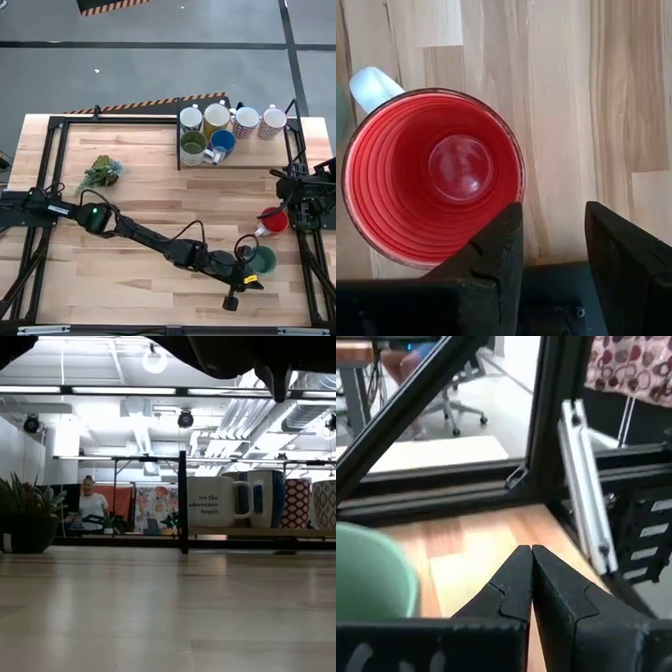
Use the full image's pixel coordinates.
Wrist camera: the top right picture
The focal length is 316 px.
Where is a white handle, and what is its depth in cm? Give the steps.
Pixel: (374, 87)
Edge pixels: (353, 98), (388, 77)
Size in the image = sqrt((388 - 353)**2 + (98 - 77)**2) = 41 px
Actual size ~ 2.1 cm
Distance = focal length * actual size / size in the image = 316 * 2.1 / 41 = 16.2 cm
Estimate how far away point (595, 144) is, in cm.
26.1
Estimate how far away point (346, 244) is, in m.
0.25
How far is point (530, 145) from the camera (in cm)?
25.7
